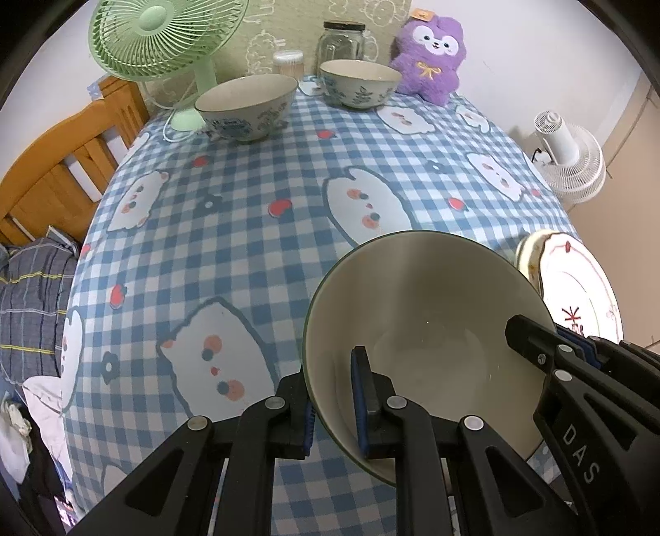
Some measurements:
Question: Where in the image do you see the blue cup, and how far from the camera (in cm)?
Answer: can't see any blue cup

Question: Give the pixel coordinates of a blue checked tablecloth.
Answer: (247, 215)

